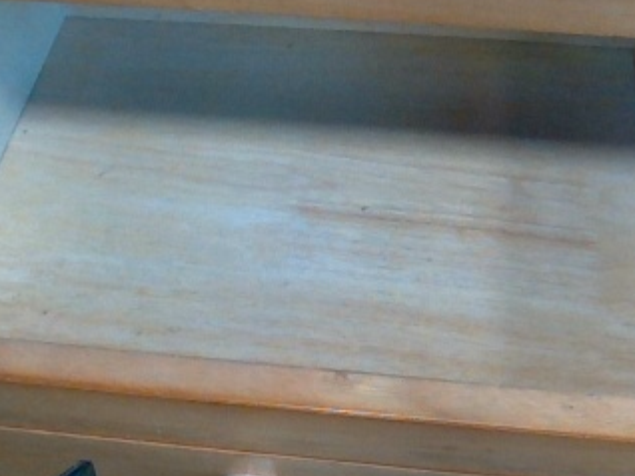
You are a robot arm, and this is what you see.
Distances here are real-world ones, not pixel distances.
[INFO] distance from the spot at pixel x=304, y=79 to the spot at pixel x=294, y=133: 3.8 centimetres
[INFO] distance from the spot at pixel x=620, y=341 to the spot at pixel x=304, y=415: 18.6 centimetres
[INFO] distance from the spot at pixel x=338, y=97 to the spot at pixel x=450, y=149: 6.8 centimetres
